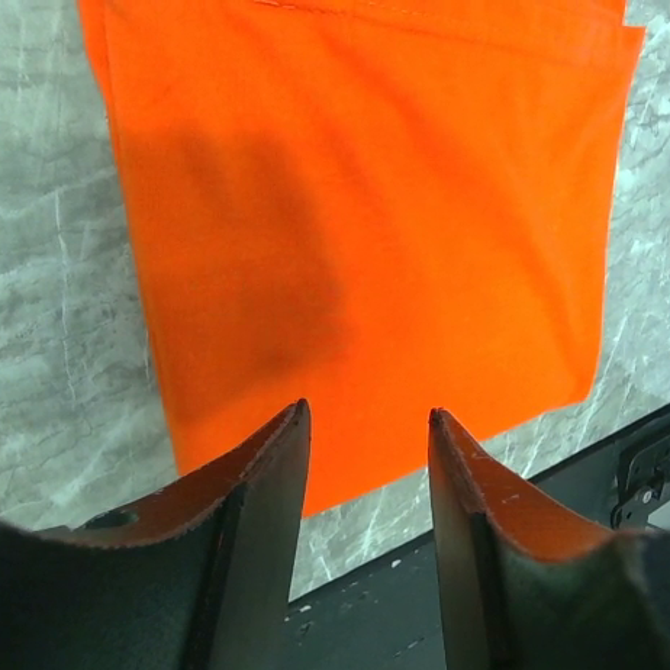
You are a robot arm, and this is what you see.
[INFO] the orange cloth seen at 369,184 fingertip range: 9.6 centimeters
